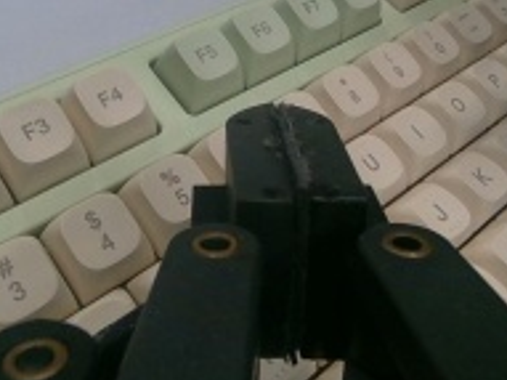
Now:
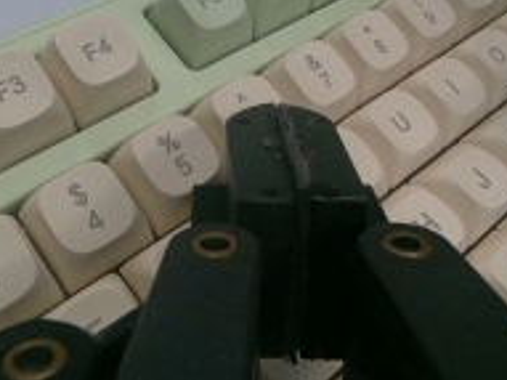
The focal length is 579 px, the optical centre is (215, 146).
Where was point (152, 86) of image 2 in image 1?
[156, 128]
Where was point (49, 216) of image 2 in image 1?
[68, 238]
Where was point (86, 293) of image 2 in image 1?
[97, 304]
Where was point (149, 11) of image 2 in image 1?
[155, 64]
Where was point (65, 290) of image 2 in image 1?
[79, 302]
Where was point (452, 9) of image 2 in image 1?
[418, 64]
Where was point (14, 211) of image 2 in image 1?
[38, 233]
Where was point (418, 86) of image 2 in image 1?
[387, 131]
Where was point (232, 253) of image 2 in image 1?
on the gripper
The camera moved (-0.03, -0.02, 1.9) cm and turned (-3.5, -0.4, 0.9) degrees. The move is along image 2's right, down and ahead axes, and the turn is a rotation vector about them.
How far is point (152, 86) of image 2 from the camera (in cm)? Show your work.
Same point in image 1: (156, 128)
Lens distortion: small
Corrected for the turn = (156, 128) rotated by (3.5, 0.4, -0.9) degrees = (159, 93)
Disparity in x = 159 − 152 = 7 px, too small to triangulate
Depth ≈ 12.5 cm
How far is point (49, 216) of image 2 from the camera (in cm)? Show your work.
Same point in image 1: (68, 238)
Lens distortion: small
Corrected for the turn = (68, 238) rotated by (3.5, 0.4, -0.9) degrees = (75, 204)
Disparity in x = 75 − 49 = 26 px
Pixels from centre = 75 − 215 = -140 px
Depth = (focal length × move right − pixels from centre × move ahead) / disparity = (579 × (-0.03) − (-140) × 1.9) / 26 = (-17.37 − (-266)) / 26 = 248.63 / 26 = 9.6 cm
